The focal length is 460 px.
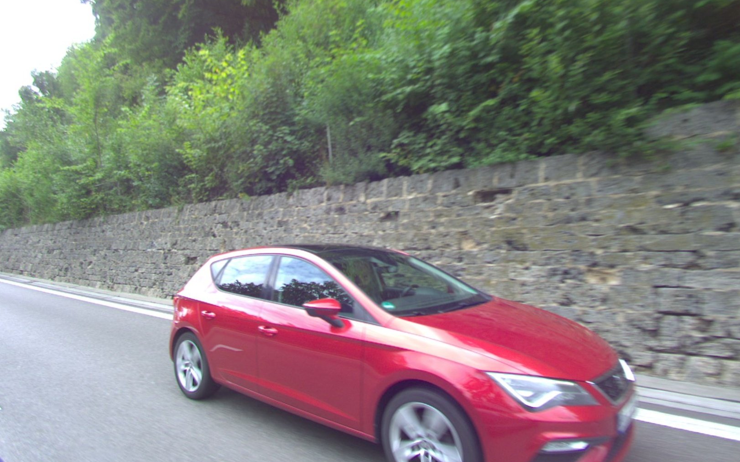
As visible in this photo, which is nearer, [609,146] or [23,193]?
[609,146]

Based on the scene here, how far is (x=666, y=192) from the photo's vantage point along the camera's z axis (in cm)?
510

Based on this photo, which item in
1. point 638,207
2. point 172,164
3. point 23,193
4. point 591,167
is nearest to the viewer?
point 638,207

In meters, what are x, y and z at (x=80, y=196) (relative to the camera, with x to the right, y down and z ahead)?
(-10.86, -1.27, 16.62)

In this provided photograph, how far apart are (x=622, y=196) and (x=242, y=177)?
7911 mm

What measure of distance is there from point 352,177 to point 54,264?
52.8 feet

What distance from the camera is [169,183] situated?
43.6 ft

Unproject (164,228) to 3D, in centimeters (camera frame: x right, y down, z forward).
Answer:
(-568, -8, 1232)

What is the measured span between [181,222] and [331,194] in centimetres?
544

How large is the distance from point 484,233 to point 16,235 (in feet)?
88.6

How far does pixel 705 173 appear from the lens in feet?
16.1

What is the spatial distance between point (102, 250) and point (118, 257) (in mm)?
1627

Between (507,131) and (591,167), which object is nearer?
(591,167)

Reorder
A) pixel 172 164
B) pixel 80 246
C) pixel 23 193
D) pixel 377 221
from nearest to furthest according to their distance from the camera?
pixel 377 221, pixel 172 164, pixel 80 246, pixel 23 193

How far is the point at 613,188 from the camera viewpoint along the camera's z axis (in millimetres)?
5333

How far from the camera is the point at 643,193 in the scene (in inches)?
205

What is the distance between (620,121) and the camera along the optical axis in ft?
17.8

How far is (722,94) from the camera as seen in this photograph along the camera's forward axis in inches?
215

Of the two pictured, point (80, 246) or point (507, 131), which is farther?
point (80, 246)

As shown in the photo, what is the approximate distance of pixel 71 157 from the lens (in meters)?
16.9

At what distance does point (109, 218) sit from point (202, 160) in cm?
582

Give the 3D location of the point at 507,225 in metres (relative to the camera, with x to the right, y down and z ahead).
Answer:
(1.80, -0.06, 6.08)

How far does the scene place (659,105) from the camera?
5639 mm
